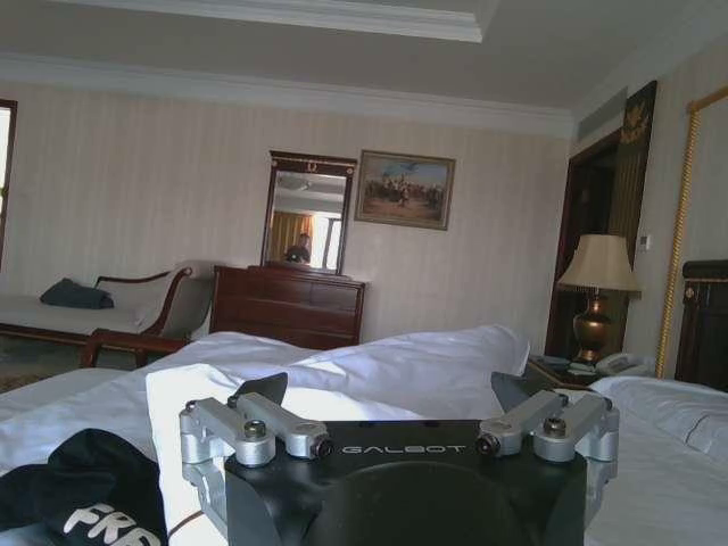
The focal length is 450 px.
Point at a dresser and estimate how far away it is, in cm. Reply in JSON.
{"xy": [309, 309], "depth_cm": 328.3}
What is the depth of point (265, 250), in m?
3.692
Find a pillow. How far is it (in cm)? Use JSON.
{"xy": [66, 292], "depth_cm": 347.1}
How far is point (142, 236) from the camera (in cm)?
378.1
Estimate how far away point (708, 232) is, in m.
1.929
